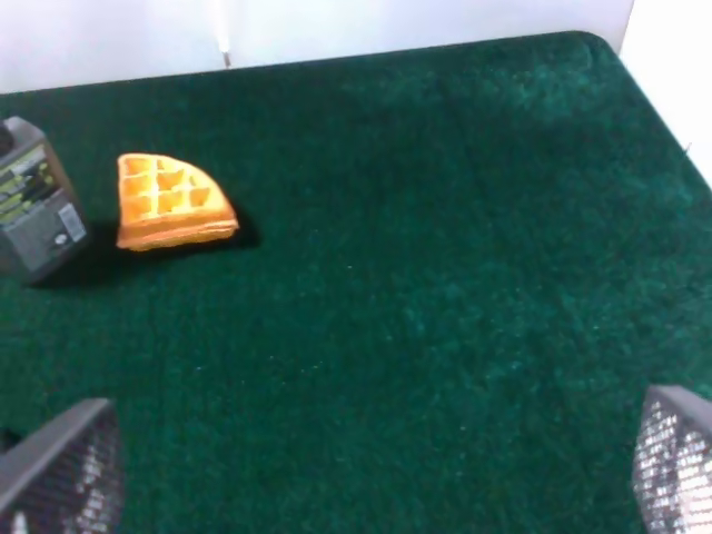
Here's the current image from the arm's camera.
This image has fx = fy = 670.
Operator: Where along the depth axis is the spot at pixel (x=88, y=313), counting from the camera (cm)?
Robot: It's roughly 47.0 cm from the lens.
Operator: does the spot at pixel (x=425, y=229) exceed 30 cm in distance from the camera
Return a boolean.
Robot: true
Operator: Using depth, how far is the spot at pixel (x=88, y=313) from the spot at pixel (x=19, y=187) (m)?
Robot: Roughly 0.095 m in a straight line.
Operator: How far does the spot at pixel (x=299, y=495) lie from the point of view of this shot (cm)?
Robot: It's about 38.4 cm away.
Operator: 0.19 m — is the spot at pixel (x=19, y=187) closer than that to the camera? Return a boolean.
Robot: false
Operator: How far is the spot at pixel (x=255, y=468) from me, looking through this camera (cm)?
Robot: The depth is 39.5 cm.
